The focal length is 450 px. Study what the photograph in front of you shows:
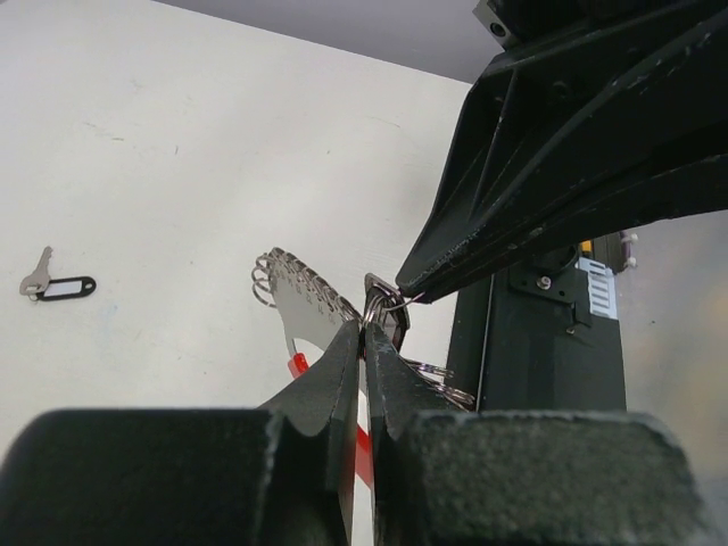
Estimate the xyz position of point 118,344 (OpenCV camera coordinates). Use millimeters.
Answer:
(-211, 54, 378)

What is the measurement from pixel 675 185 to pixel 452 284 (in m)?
0.067

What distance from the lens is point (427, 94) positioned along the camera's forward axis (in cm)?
62.0

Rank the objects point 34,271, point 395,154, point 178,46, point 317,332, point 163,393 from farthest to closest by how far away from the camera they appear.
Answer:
point 178,46 > point 395,154 > point 34,271 > point 163,393 > point 317,332

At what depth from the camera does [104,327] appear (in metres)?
0.384

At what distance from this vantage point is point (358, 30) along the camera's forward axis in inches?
26.89

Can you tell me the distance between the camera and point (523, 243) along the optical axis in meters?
0.133

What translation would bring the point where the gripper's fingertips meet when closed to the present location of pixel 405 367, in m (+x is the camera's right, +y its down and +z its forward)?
(0.010, 0.003, -0.048)

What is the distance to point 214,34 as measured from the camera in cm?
63.9

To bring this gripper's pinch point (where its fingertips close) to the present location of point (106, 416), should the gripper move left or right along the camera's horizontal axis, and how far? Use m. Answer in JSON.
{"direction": "left", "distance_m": 0.019}

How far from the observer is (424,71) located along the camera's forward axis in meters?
0.711

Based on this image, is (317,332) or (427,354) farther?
(427,354)

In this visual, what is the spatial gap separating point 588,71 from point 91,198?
0.482 m

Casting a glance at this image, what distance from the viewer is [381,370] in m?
0.101

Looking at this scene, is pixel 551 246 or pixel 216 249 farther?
pixel 216 249

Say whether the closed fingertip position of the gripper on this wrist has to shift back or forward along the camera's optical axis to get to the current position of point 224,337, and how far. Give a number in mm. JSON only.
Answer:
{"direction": "forward", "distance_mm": 244}

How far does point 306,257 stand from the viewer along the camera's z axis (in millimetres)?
450

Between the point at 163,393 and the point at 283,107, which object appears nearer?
the point at 163,393

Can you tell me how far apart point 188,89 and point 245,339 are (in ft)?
1.194

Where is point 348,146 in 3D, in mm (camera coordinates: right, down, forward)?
(-22, -164, 546)

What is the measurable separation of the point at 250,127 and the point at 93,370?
0.326 metres

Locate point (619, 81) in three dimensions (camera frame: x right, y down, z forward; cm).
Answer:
(5.6, -4.4, 9.7)

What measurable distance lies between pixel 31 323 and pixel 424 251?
381 millimetres

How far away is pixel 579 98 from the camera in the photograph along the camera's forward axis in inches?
5.11

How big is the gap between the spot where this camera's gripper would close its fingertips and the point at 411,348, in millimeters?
271

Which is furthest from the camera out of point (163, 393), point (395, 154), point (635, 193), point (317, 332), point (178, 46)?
point (178, 46)

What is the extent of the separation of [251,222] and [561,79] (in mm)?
380
